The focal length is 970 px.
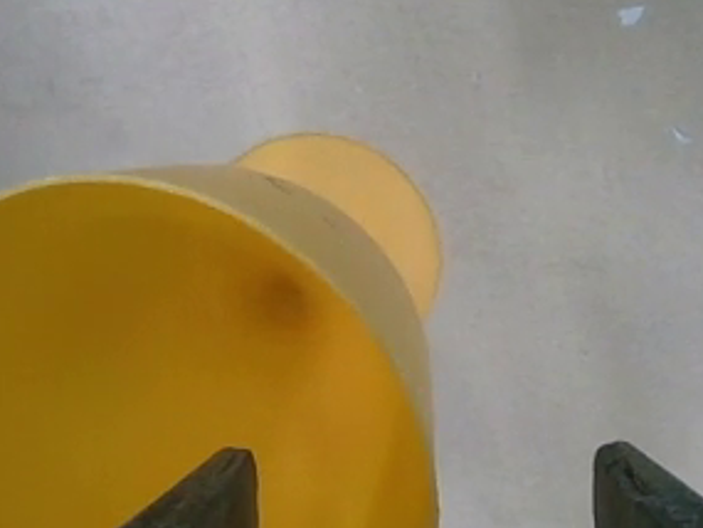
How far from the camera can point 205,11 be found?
0.287m

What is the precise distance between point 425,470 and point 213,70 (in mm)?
185

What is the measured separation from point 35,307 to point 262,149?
0.136 metres

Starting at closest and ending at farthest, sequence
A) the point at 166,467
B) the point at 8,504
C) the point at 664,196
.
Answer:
the point at 8,504 < the point at 166,467 < the point at 664,196

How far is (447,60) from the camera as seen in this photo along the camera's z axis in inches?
11.09

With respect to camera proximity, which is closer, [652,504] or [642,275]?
[652,504]

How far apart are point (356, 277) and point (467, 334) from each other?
15.7 cm

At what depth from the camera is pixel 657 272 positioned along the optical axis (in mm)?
286

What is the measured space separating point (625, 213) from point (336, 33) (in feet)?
0.324

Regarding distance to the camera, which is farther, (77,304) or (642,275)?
(642,275)

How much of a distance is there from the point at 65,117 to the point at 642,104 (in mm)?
169

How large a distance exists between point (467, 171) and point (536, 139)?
22 millimetres

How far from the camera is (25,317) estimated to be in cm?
16.4

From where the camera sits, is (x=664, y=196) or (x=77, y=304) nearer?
(x=77, y=304)

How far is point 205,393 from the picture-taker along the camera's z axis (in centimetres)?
20.4

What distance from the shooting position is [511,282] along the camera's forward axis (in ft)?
0.957

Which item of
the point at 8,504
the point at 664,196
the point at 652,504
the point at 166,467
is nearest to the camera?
the point at 652,504

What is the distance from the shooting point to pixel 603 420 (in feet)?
0.973

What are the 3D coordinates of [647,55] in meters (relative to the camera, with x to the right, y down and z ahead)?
(0.084, -0.059, 0.275)

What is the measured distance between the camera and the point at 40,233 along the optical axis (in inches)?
5.92

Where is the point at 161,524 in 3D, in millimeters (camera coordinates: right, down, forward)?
(-21, 29, 108)

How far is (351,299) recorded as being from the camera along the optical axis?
0.130 meters

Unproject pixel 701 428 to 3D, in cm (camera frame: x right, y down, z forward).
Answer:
(11.0, 5.1, 29.3)
